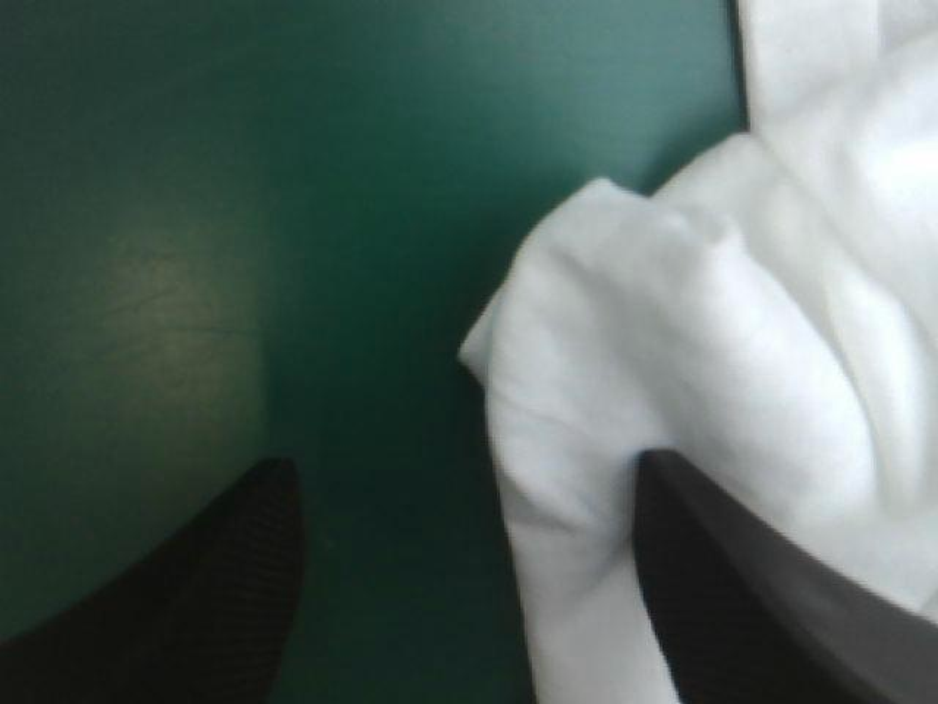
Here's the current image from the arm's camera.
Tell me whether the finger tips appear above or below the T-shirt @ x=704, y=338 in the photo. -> In the photo, the finger tips are below the T-shirt @ x=704, y=338.
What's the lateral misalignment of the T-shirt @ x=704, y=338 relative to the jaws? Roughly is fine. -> About 3 cm right.
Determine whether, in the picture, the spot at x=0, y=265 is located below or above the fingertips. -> In the picture, the spot at x=0, y=265 is above the fingertips.
